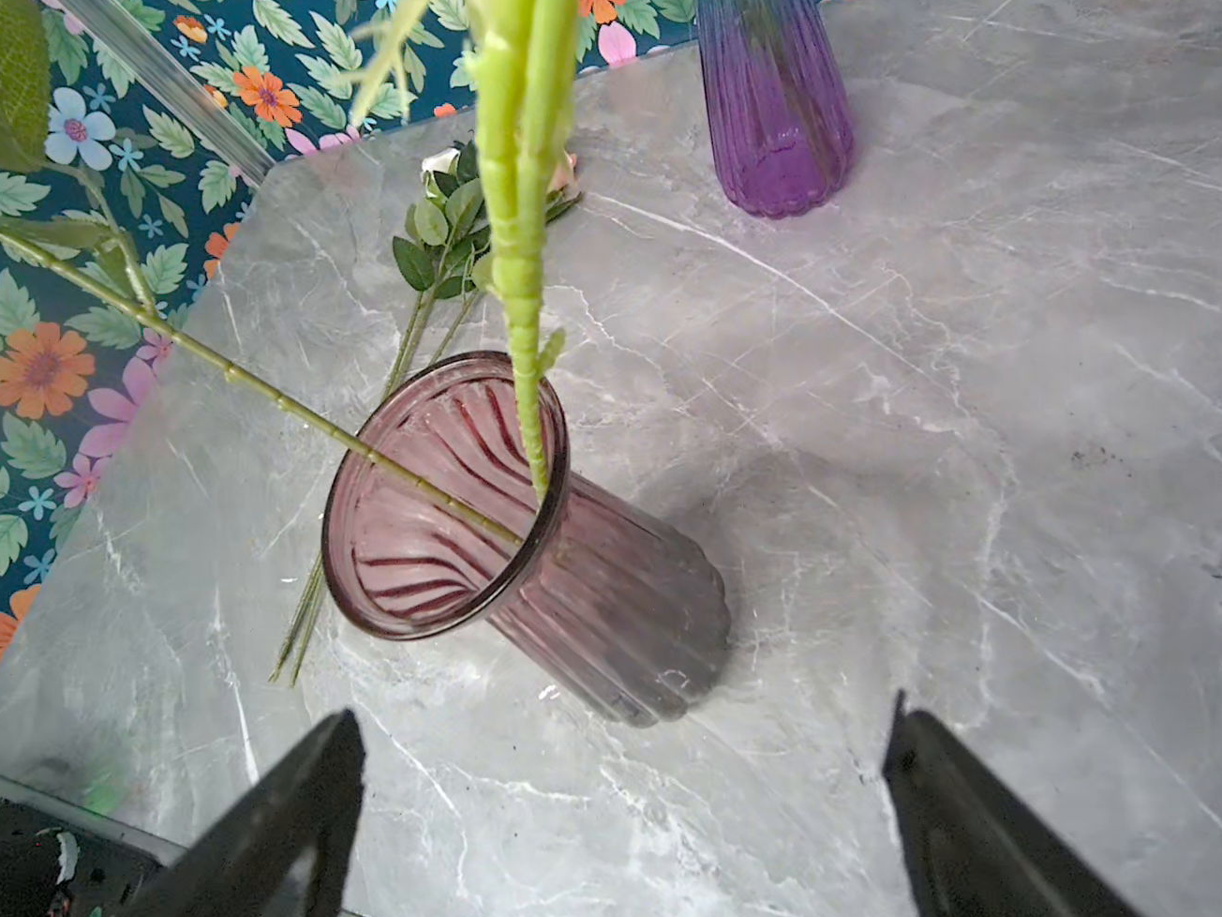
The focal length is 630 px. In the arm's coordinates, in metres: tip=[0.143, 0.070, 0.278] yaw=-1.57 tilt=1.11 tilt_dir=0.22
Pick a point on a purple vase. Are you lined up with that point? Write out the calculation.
Purple vase: pixel (608, 593)
Going straight down, the gripper lands at: (849, 808)
Offset right in the picture ≈ -0.063 m
Offset up in the picture ≈ 0.067 m
Picture right, in the arm's axes = (cos(yaw), sin(yaw)) = (cos(-1.57), sin(-1.57)) = (0.001, -1.000)
Picture up, in the arm's axes = (-sin(yaw), cos(yaw)) = (1.000, 0.001)
Move = offset right * picture right + offset up * picture up = -0.063 * (0.001, -1.000) + 0.067 * (1.000, 0.001) = (0.067, 0.063) m
Target = tip + move = (0.143, 0.070) + (0.067, 0.063) = (0.210, 0.133) m
Length of the move = sqrt(0.067^2 + 0.063^2) = 0.092 m
Lined up (within 0.02 m)? 0.092 >= 0.02, so no
